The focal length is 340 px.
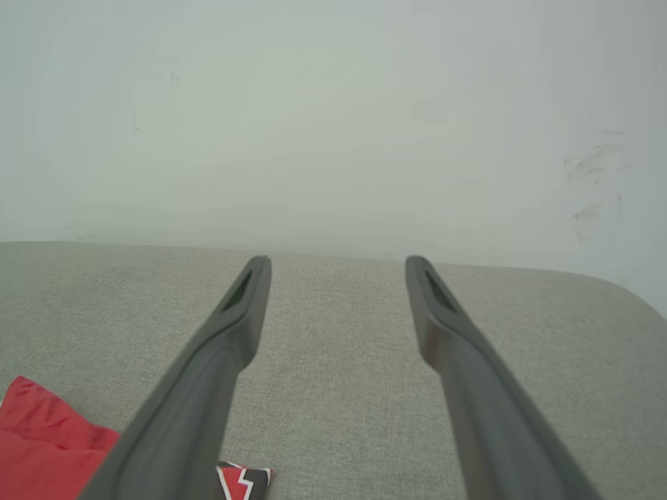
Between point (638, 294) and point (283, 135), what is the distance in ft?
2.50

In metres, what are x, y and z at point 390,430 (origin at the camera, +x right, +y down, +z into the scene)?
(0.042, 0.133, 0.250)

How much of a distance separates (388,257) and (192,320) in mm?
434

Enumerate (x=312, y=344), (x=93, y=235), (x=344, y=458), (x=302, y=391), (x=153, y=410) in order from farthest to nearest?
(x=93, y=235), (x=312, y=344), (x=302, y=391), (x=344, y=458), (x=153, y=410)

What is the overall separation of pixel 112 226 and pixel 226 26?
524 mm

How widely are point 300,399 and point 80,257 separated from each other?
17.87 inches

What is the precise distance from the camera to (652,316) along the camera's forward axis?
38.9cm

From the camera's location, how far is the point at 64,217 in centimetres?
80.9

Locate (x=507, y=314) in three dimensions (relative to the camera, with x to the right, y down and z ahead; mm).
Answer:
(192, 71, 373)

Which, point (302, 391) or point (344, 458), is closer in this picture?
point (344, 458)

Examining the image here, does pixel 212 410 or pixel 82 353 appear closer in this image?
pixel 212 410

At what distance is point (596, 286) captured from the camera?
441 mm

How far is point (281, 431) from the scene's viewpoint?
25.0 centimetres

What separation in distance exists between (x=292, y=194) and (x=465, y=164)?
327mm

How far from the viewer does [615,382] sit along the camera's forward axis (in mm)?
292

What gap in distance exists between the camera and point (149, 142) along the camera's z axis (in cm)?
67.5

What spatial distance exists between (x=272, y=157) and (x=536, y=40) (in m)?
0.47

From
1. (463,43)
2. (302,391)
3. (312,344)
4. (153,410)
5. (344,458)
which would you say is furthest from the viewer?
(463,43)

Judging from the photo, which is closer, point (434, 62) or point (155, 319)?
point (155, 319)

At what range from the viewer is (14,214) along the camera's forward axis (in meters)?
0.84

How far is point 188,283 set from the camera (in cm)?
43.2

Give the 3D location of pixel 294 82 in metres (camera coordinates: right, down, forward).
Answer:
(-0.068, -0.289, 0.581)

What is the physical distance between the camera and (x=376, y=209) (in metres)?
0.66
